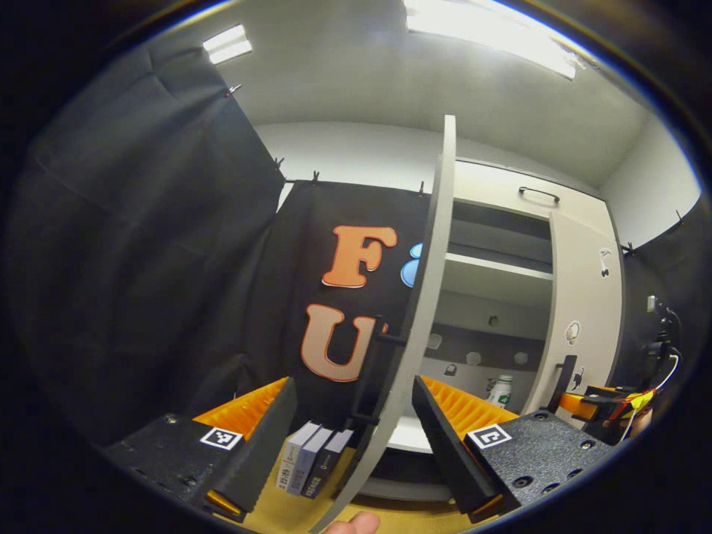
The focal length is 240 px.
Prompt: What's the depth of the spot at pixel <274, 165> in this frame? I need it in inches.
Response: Approx. 40.6 inches.

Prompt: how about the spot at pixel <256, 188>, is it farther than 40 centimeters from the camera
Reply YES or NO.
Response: YES.

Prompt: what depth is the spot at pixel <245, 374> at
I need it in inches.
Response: Approx. 30.9 inches.

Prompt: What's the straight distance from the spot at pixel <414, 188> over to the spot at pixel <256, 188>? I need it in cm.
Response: Approx. 75.8 centimeters.

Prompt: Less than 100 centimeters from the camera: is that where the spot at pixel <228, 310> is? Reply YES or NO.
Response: YES.

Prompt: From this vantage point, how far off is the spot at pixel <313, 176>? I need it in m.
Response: Approx. 1.288 meters.

